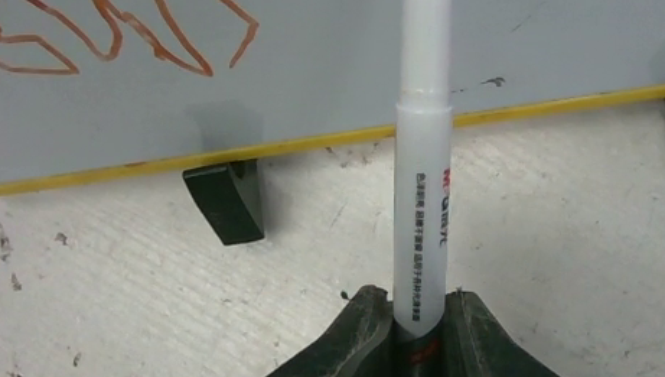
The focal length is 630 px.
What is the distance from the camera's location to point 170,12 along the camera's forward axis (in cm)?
13.9

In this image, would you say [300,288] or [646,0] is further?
[300,288]

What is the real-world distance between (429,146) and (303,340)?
118 millimetres

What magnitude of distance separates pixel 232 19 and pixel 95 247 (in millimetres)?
116

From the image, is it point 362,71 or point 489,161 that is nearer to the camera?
point 362,71

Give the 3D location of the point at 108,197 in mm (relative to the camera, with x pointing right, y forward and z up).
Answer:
(-74, 223, -3)

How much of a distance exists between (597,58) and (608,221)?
2.33 inches

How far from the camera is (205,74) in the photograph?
0.16m

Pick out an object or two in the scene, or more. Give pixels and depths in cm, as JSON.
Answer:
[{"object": "white marker", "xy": [426, 139], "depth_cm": 10.7}]

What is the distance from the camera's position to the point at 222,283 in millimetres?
214

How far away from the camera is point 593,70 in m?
0.16

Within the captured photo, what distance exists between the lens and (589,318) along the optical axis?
0.617 ft

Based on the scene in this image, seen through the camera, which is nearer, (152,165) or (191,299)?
(152,165)

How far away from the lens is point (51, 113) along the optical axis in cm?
17.0

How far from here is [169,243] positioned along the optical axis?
8.60 inches

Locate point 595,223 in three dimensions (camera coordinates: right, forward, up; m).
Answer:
(0.083, 0.188, -0.011)

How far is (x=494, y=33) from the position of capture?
5.69 inches

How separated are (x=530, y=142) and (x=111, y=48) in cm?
12.1
